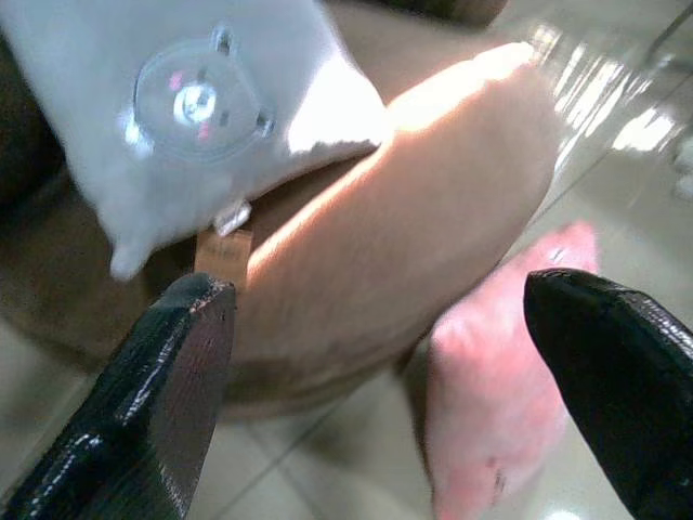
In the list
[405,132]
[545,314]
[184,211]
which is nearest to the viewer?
[545,314]

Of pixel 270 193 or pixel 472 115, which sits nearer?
pixel 270 193

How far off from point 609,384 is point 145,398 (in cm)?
7.4

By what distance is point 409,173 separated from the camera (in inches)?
16.85

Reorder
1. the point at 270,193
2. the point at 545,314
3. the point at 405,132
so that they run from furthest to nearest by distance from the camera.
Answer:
the point at 405,132 > the point at 270,193 > the point at 545,314

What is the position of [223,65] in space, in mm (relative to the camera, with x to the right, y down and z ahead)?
(-80, -128, 292)

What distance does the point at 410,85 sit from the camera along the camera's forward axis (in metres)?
0.500

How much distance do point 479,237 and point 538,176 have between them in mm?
136

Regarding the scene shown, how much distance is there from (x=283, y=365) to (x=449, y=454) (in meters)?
0.286

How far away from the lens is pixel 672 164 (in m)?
1.165

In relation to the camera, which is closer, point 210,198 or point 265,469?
point 210,198

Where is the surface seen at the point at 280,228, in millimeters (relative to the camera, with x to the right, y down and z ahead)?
(-53, -25, 371)

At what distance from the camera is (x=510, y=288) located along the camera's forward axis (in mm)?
443

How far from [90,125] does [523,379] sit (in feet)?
1.448

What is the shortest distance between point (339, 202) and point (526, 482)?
1.833ft

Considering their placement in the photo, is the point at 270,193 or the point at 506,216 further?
the point at 506,216

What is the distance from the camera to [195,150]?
29.2 cm

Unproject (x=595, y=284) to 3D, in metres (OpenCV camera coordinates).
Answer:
(0.048, 0.005, 0.084)

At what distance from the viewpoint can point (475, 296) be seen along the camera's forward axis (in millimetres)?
438

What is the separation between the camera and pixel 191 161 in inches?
11.53

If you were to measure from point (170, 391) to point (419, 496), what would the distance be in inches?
27.01

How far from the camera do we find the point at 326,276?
37.6cm

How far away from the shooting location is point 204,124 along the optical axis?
0.290 meters
